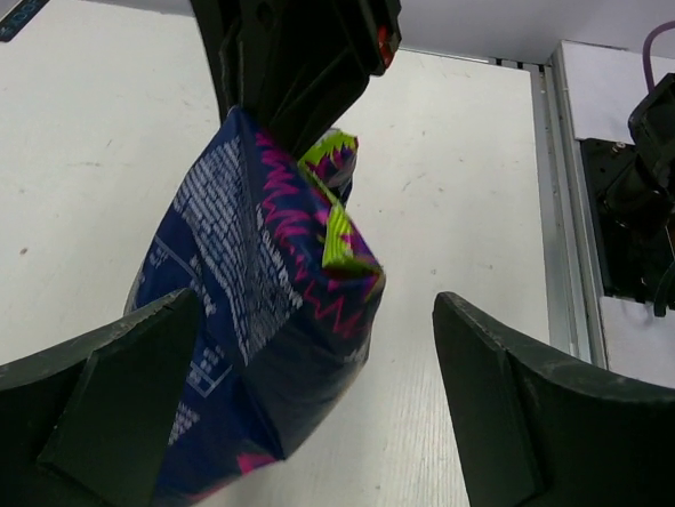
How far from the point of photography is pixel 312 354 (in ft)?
0.458

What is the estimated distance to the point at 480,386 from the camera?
102mm

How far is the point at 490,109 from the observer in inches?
21.40

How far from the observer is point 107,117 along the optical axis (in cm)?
49.7

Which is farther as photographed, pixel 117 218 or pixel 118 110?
pixel 118 110

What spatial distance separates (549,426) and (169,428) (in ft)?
0.325

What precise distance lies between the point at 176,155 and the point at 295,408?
0.383 m

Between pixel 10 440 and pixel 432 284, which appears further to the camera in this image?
pixel 432 284

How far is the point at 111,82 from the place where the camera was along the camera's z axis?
20.68 inches

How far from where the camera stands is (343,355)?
13.8 cm

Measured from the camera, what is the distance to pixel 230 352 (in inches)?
6.64

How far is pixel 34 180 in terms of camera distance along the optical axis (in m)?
0.444

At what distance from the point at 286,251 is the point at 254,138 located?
0.051 meters

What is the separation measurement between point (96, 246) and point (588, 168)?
515mm

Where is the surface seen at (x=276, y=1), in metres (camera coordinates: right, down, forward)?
(-0.020, -0.085, 0.150)

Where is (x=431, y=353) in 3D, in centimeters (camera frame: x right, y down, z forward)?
(7.9, 8.4, 38.0)

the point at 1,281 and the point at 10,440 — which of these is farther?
the point at 1,281

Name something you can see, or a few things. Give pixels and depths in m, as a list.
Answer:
- snack bag (258, 291): 0.146 m
